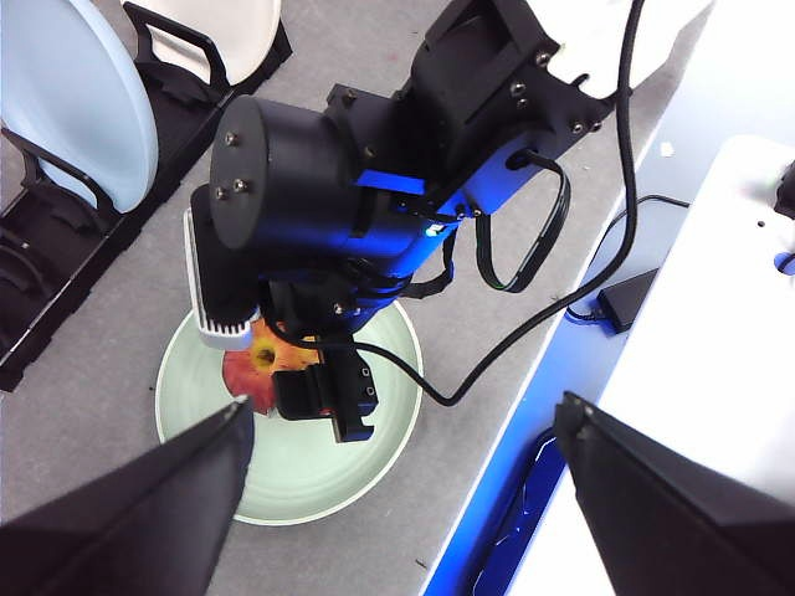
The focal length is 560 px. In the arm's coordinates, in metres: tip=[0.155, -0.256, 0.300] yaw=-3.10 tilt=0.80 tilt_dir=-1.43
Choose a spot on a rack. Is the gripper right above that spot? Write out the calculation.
Rack: at (50, 286)
Where the gripper would land: (453, 512)
Error right in the image ≈ -0.323 m
Error up in the image ≈ 0.178 m
Image right, in the arm's axes = (cos(yaw), sin(yaw)) = (cos(-3.10), sin(-3.10)) = (-0.999, -0.042)
Image up, in the arm's axes = (-sin(yaw), cos(yaw)) = (0.042, -0.999)
Move = error right · image right + error up · image up = -0.323 · (-0.999, -0.042) + 0.178 · (0.042, -0.999) = (0.330, -0.164) m
New position = tip + move = (0.155, -0.256) + (0.330, -0.164) = (0.485, -0.420) m
Length of the move = √(0.330² + (-0.164)²) = 0.369 m
Lined up (within 0.02 m)? 0.369 ≥ 0.02, so no
